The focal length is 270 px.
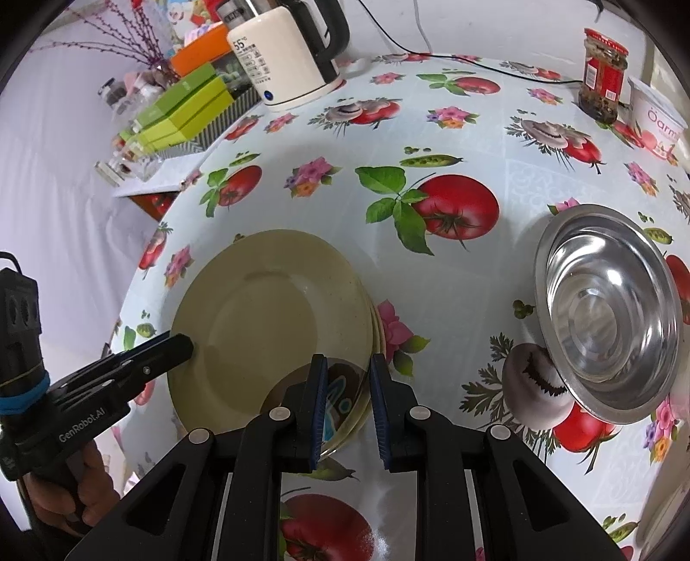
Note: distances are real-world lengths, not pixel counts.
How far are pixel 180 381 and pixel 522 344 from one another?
0.729 feet

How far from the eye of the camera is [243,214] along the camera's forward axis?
256 millimetres

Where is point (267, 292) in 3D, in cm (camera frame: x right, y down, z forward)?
(-5.0, -0.1, 16.6)

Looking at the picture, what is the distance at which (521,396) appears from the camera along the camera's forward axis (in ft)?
0.390

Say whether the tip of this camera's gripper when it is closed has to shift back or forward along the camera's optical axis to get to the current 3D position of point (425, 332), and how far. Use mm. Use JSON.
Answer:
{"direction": "forward", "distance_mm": 24}

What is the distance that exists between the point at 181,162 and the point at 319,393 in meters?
0.568

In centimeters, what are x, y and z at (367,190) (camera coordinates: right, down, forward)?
(1.9, -8.8, 21.4)

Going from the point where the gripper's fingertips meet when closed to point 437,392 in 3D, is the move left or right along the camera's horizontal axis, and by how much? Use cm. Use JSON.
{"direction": "right", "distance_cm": 5.2}

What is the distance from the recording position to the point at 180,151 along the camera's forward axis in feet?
1.416

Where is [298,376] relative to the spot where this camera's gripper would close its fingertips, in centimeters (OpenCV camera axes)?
(-2.7, 1.0, 1.2)

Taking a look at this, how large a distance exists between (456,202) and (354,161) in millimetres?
109

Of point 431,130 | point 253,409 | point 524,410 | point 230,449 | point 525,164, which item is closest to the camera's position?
point 230,449

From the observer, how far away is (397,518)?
0.367 feet

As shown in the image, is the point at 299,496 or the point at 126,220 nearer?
the point at 299,496

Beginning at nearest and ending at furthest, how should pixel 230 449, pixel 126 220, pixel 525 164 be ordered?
pixel 230 449, pixel 525 164, pixel 126 220

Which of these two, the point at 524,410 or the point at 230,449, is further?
the point at 524,410

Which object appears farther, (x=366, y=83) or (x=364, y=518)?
(x=366, y=83)

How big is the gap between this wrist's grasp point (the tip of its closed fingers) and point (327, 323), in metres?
0.027

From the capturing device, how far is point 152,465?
17.4 centimetres

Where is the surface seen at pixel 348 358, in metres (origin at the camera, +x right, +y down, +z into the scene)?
(0.002, 0.032, 0.128)

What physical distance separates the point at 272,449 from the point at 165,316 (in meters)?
0.251

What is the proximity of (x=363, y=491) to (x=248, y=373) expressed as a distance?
0.101m

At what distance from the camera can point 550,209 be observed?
0.504 feet

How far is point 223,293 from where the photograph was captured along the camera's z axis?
173 millimetres

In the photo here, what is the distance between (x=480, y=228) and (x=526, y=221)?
3.9 centimetres

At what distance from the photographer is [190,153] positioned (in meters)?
0.426

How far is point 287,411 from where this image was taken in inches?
3.07
